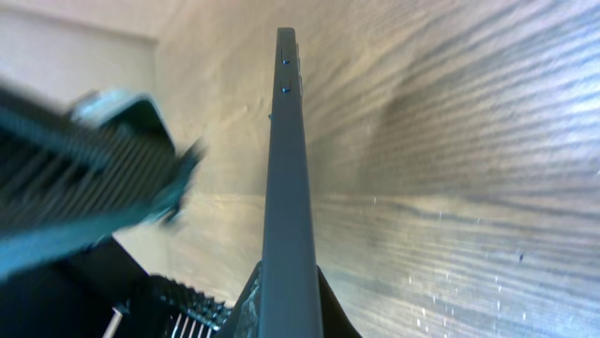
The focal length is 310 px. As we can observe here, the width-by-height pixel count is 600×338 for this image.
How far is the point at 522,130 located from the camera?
0.547ft

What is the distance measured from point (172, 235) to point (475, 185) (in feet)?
2.34

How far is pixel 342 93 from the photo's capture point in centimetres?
27.1

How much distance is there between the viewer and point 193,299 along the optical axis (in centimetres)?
14.8

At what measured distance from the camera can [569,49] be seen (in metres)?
0.15

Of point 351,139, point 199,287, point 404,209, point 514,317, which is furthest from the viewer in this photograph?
point 199,287

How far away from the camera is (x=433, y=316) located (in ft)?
0.71

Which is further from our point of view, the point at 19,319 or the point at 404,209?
the point at 404,209

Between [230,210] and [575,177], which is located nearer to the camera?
[575,177]

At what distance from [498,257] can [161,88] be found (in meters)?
0.76

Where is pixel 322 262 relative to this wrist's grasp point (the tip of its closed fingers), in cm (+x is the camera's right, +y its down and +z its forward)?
(2.5, 6.1, 21.4)

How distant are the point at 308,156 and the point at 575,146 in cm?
20.6

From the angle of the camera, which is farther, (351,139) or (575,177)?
(351,139)

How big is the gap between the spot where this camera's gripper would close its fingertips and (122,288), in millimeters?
102

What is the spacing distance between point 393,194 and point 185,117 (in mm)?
502

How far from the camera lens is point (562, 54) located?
15.2 centimetres

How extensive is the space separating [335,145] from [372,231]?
0.274 feet

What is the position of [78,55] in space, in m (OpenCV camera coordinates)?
(-0.486, -0.248, 0.668)

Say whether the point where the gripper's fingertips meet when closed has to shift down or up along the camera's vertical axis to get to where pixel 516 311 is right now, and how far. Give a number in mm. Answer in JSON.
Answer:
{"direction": "down", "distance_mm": 48}

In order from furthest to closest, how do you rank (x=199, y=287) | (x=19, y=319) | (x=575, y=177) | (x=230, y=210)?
(x=199, y=287)
(x=230, y=210)
(x=575, y=177)
(x=19, y=319)

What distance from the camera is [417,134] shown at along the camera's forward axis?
217mm

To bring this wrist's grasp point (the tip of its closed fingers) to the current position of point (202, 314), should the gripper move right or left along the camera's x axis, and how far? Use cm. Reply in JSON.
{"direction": "left", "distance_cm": 4.5}

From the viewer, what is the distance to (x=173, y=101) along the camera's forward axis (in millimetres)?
668

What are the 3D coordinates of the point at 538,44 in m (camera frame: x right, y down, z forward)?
(0.128, -0.065, 0.159)

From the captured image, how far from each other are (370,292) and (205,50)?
450 millimetres

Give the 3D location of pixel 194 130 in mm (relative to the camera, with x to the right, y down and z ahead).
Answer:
(-195, -71, 576)

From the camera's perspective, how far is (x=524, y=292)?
0.17 m
